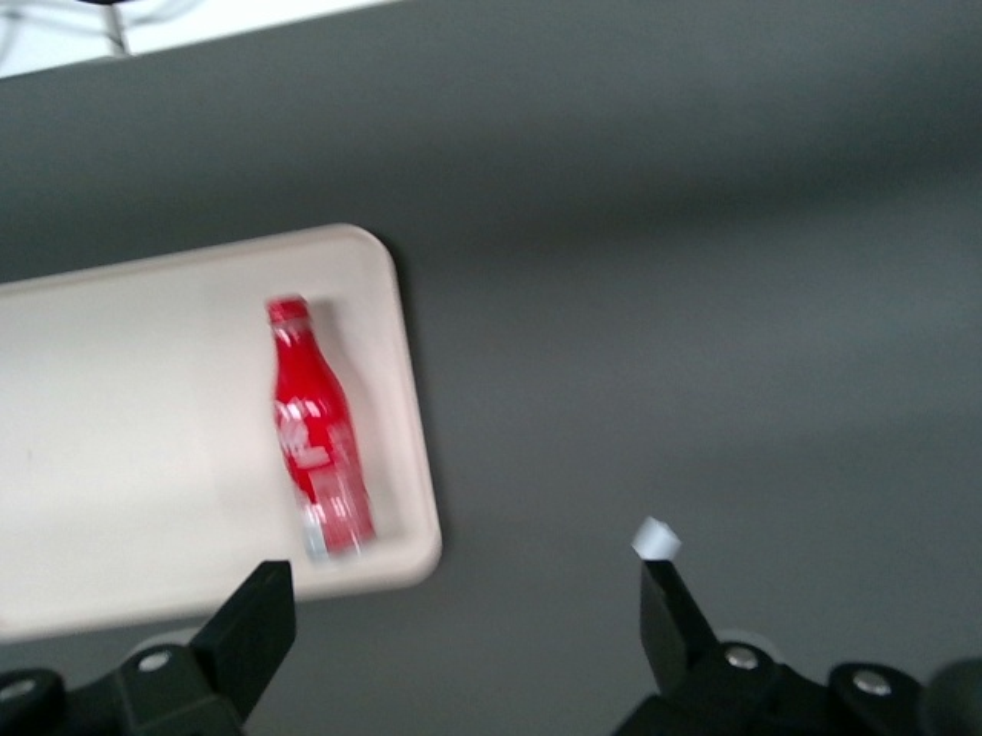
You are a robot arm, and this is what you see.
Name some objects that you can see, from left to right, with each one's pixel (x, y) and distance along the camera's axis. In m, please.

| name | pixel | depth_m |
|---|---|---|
| white tray | [143, 477] | 0.454 |
| red bottle | [312, 414] | 0.402 |

